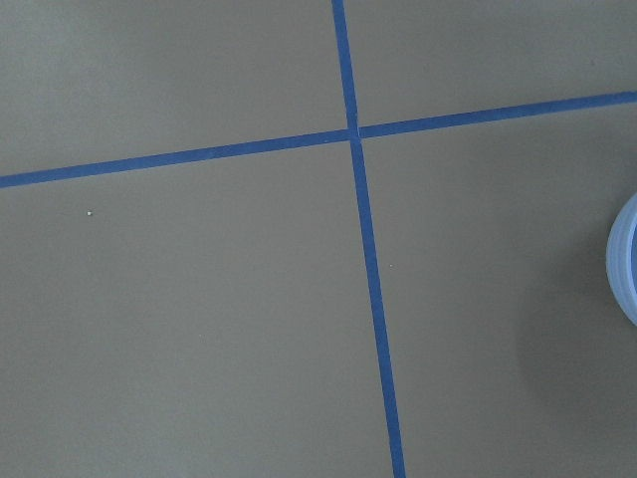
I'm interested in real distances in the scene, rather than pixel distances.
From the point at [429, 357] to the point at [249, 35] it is 31.1 centimetres.
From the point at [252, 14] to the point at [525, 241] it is 30.0 centimetres.
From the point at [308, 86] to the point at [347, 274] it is 16.3 centimetres.
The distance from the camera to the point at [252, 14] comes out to 39.5 centimetres.
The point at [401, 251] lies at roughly 38.6 centimetres from the camera.
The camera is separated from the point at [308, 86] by 39.2 centimetres.
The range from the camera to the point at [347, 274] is 38.7 centimetres.
